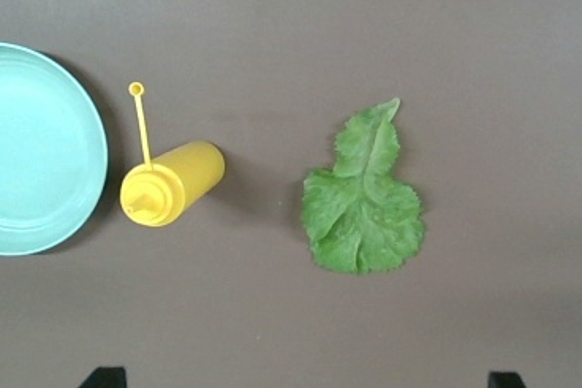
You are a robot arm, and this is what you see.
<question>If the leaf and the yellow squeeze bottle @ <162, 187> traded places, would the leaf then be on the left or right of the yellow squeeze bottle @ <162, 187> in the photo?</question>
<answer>Left.</answer>
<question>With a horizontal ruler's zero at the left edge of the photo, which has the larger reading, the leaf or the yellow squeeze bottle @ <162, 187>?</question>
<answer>The leaf.</answer>
